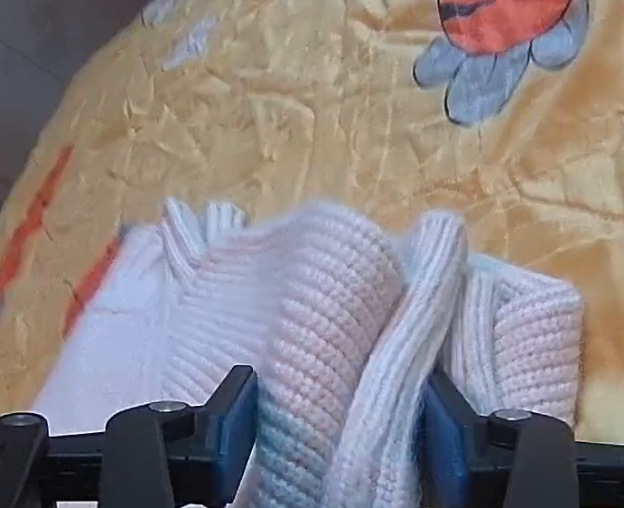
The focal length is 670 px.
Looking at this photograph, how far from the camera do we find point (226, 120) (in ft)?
1.395

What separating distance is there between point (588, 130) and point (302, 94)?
194mm

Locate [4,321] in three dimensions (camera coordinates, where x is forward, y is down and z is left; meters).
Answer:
(0.583, 0.065, 0.287)

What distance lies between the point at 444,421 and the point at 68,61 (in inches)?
55.17

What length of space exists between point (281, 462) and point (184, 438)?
28 mm

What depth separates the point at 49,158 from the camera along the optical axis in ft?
2.500

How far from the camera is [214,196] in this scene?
38.2 cm

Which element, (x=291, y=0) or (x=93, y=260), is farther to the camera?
(x=93, y=260)

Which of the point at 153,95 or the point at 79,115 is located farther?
the point at 79,115

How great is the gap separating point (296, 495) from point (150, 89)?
0.514 metres

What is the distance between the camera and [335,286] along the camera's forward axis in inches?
5.05

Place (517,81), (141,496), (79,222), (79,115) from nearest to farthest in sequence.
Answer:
1. (141,496)
2. (517,81)
3. (79,222)
4. (79,115)

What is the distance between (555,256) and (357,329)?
0.299 feet

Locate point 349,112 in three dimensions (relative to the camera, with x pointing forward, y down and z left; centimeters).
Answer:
(31.6, -6.7, -1.8)

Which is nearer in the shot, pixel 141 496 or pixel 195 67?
pixel 141 496

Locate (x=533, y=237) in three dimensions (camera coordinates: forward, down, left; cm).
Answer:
(19.9, -0.5, -6.8)

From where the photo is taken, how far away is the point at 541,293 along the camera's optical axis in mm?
166

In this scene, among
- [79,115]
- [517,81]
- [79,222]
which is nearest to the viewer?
[517,81]

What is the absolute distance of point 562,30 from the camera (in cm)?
22.8

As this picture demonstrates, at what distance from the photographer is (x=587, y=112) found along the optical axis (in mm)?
201

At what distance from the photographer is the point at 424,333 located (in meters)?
0.123

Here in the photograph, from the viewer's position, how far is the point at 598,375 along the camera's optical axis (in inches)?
6.16

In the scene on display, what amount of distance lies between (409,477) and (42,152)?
0.805 m
